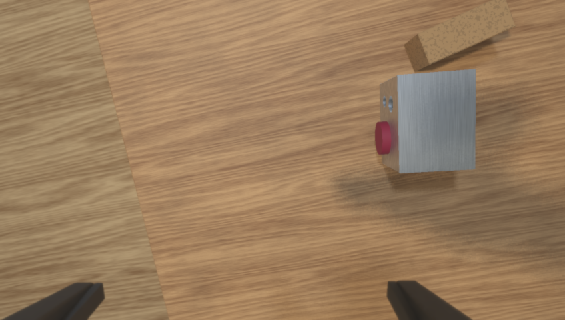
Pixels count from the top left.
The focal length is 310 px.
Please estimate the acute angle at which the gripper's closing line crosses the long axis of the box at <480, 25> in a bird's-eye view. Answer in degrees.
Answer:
Roughly 24°
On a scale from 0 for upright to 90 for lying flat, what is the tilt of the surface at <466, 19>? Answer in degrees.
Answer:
Roughly 90°
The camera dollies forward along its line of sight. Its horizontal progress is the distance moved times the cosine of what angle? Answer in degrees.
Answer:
Roughly 82°
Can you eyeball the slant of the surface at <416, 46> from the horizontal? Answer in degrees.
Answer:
Roughly 90°
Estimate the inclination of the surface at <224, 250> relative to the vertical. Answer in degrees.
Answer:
Roughly 90°
